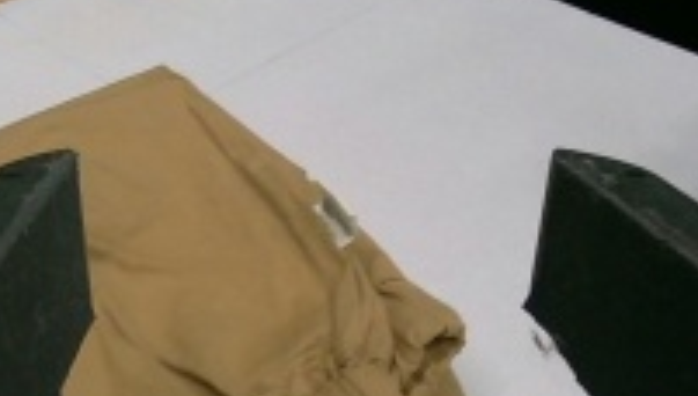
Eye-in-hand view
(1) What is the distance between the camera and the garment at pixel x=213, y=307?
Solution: Relative to the camera, the garment at pixel x=213, y=307 sits at a depth of 10.1 in.
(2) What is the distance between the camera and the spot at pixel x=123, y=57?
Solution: Relative to the camera, the spot at pixel x=123, y=57 sits at a depth of 16.1 in.
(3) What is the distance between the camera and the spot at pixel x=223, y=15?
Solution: Relative to the camera, the spot at pixel x=223, y=15 sits at a depth of 18.1 in.
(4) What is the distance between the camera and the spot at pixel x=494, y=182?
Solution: Relative to the camera, the spot at pixel x=494, y=182 sits at a depth of 14.6 in.
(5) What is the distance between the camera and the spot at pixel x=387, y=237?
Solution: Relative to the camera, the spot at pixel x=387, y=237 sits at a depth of 12.9 in.
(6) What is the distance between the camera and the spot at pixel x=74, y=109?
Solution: Relative to the camera, the spot at pixel x=74, y=109 sits at a depth of 12.9 in.
